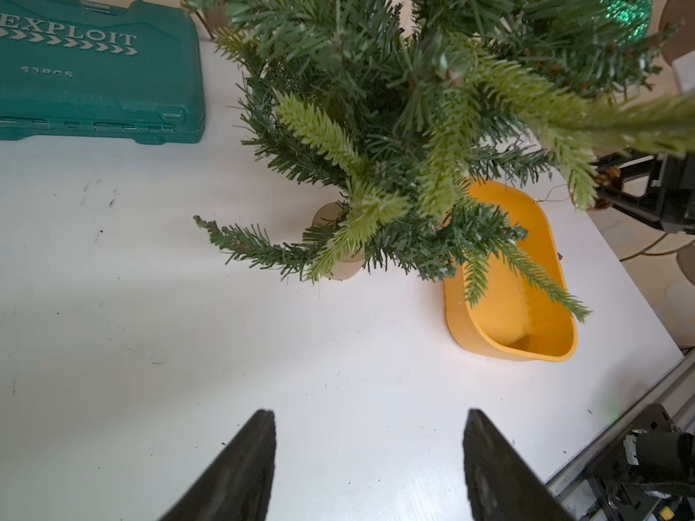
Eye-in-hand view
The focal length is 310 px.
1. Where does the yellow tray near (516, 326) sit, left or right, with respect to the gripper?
Right
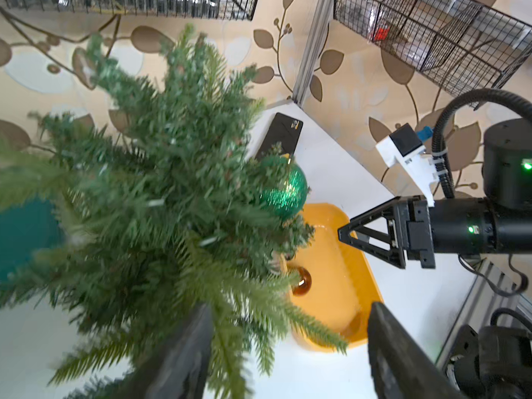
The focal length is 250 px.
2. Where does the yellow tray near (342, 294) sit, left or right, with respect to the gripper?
Right
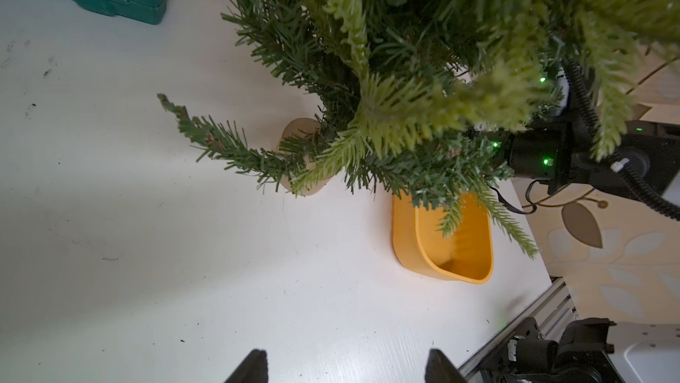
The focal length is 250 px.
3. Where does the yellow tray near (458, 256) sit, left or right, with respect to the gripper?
Right
